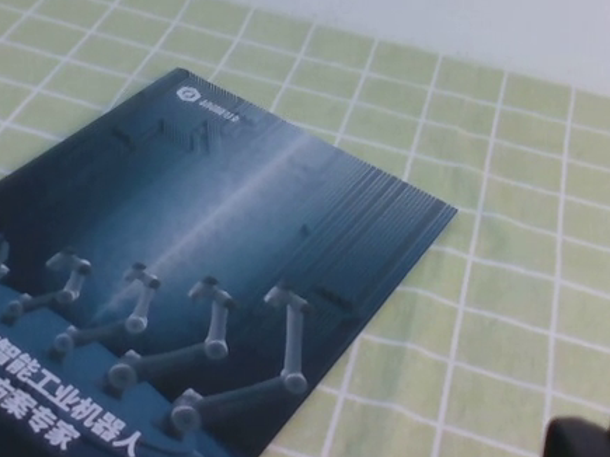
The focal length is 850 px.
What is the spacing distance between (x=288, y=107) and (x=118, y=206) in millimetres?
147

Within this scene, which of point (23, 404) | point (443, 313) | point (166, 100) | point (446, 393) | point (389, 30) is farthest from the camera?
point (389, 30)

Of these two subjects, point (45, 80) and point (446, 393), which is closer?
point (446, 393)

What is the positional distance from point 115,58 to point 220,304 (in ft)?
0.72

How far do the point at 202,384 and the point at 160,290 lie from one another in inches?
2.37

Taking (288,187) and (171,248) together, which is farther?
(288,187)

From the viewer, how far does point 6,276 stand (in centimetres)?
41.5

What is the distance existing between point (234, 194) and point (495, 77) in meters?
0.24

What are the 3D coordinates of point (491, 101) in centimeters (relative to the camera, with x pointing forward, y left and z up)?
(59.8, -12.8, 8.7)

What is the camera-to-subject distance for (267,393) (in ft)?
1.28

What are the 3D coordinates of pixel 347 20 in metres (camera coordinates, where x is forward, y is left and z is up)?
(0.635, -0.031, 0.153)

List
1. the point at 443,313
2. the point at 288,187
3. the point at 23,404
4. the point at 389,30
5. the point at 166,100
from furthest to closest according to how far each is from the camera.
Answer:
the point at 389,30
the point at 166,100
the point at 288,187
the point at 443,313
the point at 23,404

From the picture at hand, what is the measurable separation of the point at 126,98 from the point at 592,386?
1.043 ft

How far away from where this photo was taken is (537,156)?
22.03 inches

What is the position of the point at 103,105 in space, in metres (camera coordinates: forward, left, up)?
(0.524, 0.125, 0.076)

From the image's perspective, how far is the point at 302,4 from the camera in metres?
0.64

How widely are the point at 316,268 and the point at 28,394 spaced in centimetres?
16.1

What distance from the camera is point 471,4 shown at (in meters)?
0.60

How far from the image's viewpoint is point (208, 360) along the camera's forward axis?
398 millimetres

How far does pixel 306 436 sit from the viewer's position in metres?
0.38

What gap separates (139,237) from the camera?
0.45 metres

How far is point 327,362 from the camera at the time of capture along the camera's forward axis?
410 mm

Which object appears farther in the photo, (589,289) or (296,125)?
(296,125)
